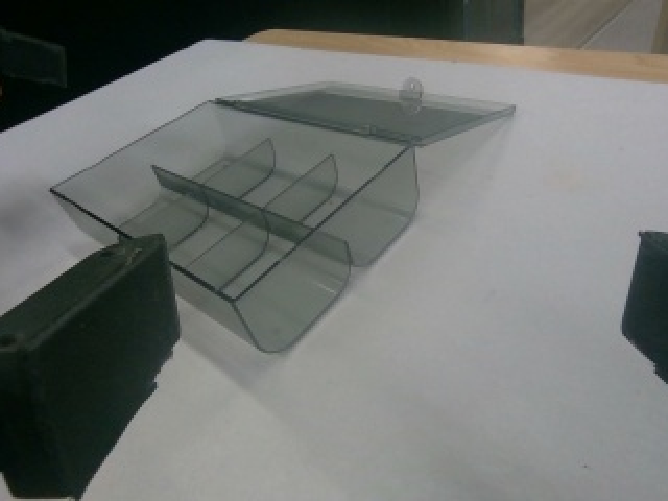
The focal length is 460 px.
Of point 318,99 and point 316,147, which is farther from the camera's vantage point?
point 318,99

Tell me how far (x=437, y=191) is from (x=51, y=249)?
0.257 meters

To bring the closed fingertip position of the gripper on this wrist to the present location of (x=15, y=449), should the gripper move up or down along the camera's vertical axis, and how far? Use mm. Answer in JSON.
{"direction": "down", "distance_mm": 19}

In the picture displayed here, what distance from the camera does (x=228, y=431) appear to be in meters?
0.182

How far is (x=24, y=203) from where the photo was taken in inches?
14.81

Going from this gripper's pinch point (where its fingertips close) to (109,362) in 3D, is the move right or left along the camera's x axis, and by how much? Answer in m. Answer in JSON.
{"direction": "left", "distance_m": 0.051}

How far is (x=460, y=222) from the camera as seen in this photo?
0.242 meters

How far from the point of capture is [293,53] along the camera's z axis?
52.1 centimetres

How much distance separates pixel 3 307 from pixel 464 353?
26.4 centimetres

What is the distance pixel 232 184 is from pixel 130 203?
0.069m

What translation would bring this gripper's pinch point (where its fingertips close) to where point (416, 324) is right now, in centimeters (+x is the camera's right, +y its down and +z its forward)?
(2.0, 2.6, 8.7)

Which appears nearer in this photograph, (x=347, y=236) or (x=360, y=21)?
(x=347, y=236)

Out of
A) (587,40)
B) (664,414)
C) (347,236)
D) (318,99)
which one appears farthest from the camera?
(587,40)

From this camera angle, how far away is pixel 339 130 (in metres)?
0.261

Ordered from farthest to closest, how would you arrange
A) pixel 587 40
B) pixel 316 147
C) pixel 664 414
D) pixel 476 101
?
pixel 587 40 > pixel 476 101 > pixel 316 147 > pixel 664 414

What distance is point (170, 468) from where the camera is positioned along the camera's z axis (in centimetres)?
17.6

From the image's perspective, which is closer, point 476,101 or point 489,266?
point 489,266

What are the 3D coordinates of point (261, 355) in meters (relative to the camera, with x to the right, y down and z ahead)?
(-0.032, 0.047, 0.206)

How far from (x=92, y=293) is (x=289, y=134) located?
24.1 centimetres

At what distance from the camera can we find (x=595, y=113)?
292 mm

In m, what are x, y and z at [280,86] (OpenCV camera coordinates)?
(-0.051, -0.161, 0.450)

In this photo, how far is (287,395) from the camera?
188mm

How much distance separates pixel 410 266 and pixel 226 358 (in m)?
0.097

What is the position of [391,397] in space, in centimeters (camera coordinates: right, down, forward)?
(2.3, 5.7, 17.5)

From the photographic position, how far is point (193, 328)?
9.01 inches

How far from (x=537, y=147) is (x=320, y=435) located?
0.719 ft

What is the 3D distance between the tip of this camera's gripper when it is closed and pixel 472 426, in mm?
81
